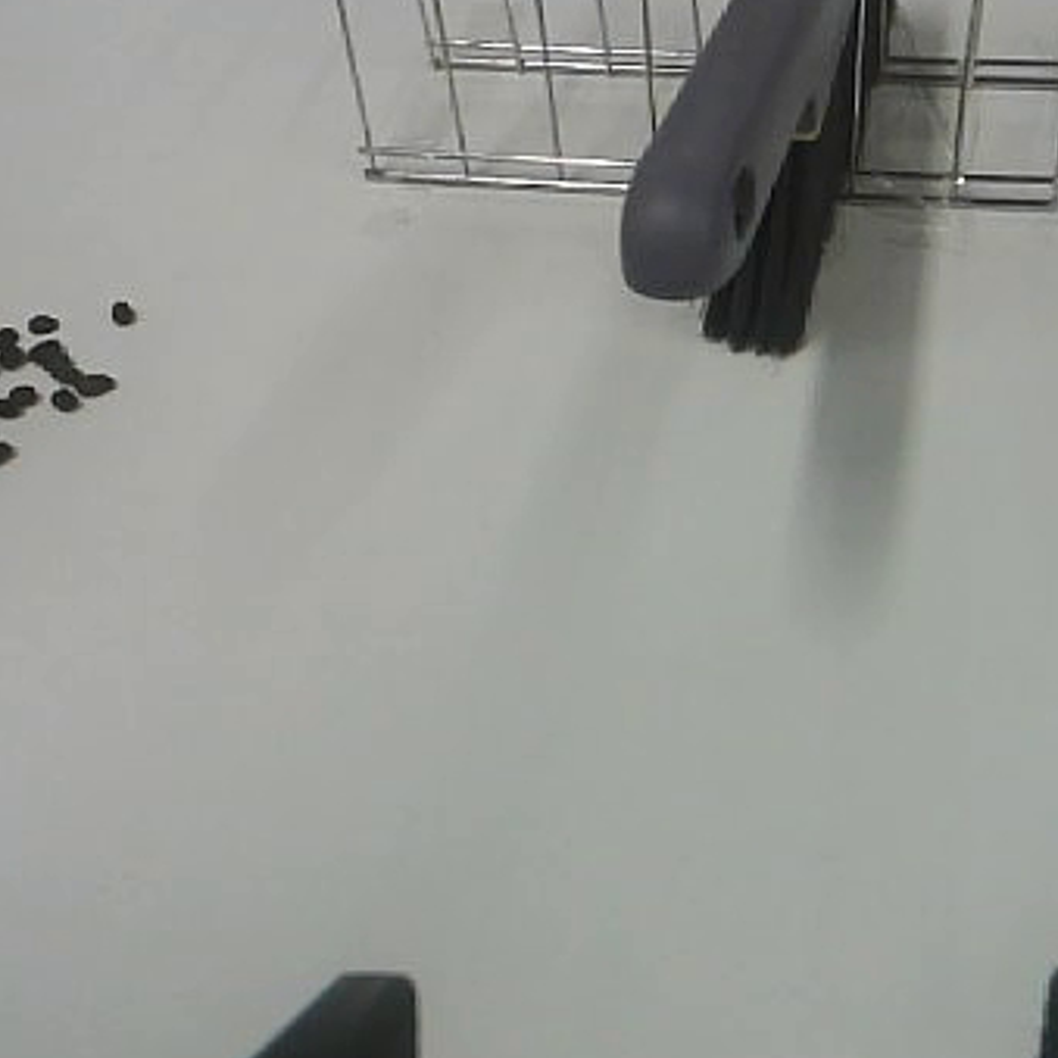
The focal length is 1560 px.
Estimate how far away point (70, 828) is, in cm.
41.7
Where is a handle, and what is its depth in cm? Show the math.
Position in the image: (759, 82)
Opposite edges: (677, 99), (781, 157)
Size in pixels = sqrt((781 - 677)**2 + (157 - 99)**2) = 119 px
Physical size ~ 2.9 cm
Depth = focal length * physical size / size in pixels = 1560 * 2.9 / 119 = 38.0 cm
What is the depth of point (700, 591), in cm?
45.9
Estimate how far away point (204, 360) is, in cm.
53.4
